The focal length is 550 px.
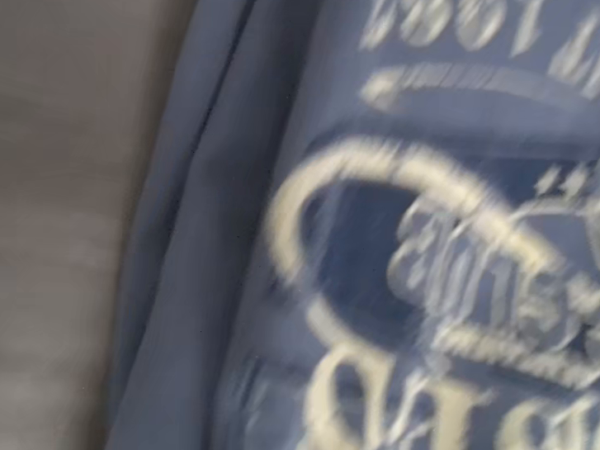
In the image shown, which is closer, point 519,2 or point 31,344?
point 31,344

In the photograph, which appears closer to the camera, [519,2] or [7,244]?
[7,244]

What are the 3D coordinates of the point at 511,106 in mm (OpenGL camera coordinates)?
(58, 30, -173)

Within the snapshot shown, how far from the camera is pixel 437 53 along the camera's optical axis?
0.509 feet

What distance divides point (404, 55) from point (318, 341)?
0.070m

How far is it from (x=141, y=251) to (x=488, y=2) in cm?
11.0

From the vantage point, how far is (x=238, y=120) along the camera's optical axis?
0.150m

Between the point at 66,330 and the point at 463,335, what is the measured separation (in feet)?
0.359

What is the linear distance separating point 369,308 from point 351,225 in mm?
21

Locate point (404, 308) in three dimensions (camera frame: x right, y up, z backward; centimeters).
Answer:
(2.6, -2.1, -15.3)

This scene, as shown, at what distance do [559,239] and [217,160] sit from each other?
113mm

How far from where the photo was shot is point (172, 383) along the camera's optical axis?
13.1 cm

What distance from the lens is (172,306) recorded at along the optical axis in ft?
0.447

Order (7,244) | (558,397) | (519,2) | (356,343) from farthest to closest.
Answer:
(558,397), (519,2), (356,343), (7,244)

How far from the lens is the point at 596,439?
7.83 inches

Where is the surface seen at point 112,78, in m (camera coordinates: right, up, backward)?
(-0.049, 0.035, -0.141)

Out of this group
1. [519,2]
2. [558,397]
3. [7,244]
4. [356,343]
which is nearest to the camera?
[7,244]

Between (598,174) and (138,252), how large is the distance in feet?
0.487

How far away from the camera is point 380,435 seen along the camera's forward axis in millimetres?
147

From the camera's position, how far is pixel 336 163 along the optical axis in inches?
5.49

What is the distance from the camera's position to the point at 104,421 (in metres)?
0.136

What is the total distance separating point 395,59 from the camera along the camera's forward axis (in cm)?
14.8

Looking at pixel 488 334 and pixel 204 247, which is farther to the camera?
pixel 488 334
